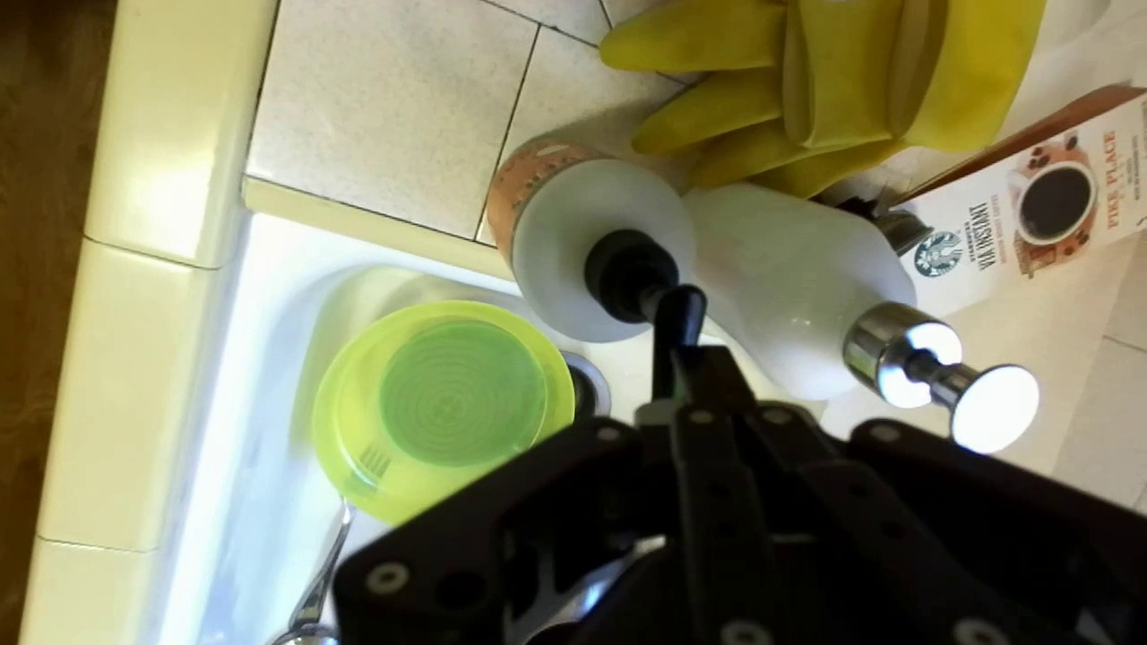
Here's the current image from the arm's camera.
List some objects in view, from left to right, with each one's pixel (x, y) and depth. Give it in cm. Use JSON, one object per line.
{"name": "white sink", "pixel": [253, 523], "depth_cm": 50.1}
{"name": "green plastic bowl", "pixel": [429, 399], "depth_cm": 48.3}
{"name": "yellow rubber glove", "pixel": [683, 36], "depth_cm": 29.2}
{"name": "white soap dispenser", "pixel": [818, 296], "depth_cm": 23.8}
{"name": "yellow rubber glove", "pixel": [837, 55], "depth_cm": 30.1}
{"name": "Starbucks coffee box", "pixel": [1066, 186], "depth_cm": 37.1}

